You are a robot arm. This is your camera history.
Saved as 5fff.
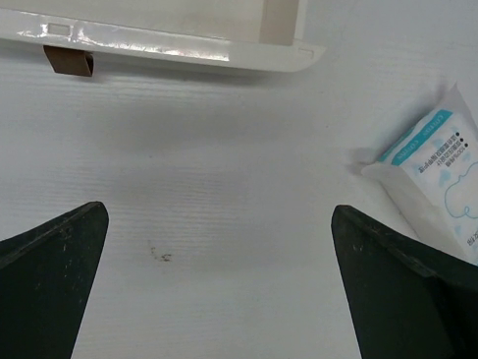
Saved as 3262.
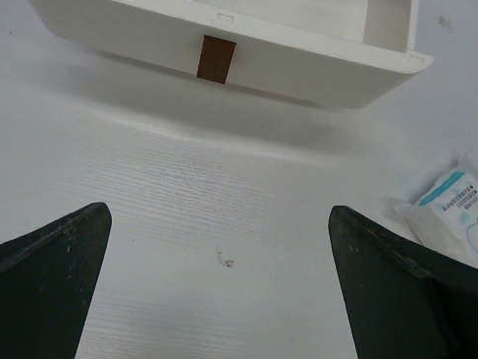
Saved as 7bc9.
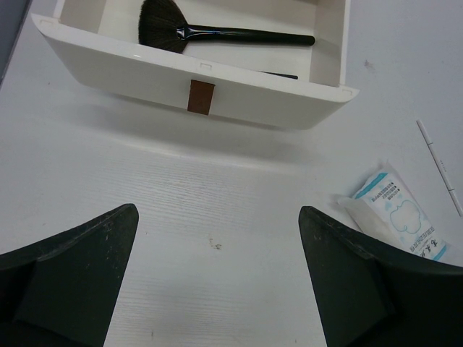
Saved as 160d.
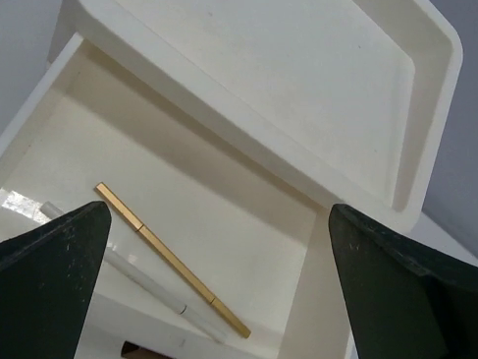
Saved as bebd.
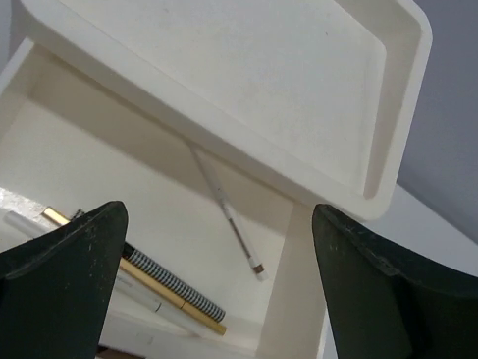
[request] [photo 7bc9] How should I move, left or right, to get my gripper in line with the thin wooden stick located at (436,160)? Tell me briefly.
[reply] Pretty sure it's right.
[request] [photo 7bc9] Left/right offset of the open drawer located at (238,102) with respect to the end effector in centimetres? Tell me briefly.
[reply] Close to 1.3 cm to the right.
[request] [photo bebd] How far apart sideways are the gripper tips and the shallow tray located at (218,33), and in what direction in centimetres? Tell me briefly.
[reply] Just about 0.6 cm to the left.
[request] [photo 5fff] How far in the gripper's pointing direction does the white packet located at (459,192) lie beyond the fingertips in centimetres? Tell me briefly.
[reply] Roughly 8.2 cm.
